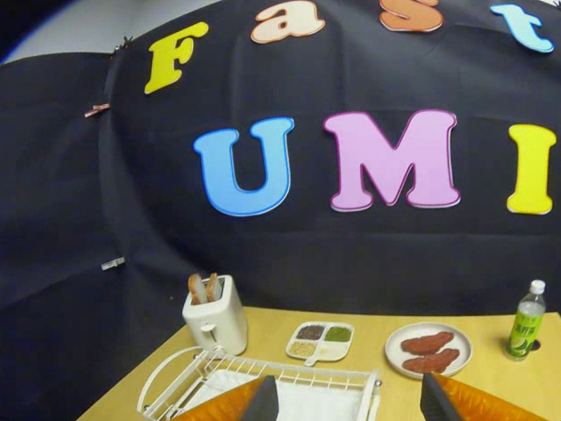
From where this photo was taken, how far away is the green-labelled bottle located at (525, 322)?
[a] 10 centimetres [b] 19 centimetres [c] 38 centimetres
c
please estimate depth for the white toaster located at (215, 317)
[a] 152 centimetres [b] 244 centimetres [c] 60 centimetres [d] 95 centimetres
c
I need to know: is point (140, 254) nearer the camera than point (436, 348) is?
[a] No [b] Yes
a
